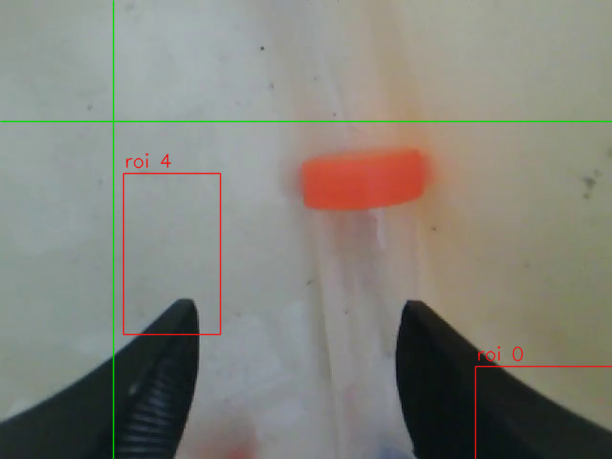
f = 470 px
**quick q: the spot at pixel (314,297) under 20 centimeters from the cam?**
Yes

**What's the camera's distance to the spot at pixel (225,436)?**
Approx. 15.2 centimeters

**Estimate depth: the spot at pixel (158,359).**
Approx. 8.7 centimeters

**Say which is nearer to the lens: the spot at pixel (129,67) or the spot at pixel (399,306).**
The spot at pixel (129,67)

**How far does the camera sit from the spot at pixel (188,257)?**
Approx. 14.2 centimeters

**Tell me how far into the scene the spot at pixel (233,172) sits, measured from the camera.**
Approx. 14.2 centimeters

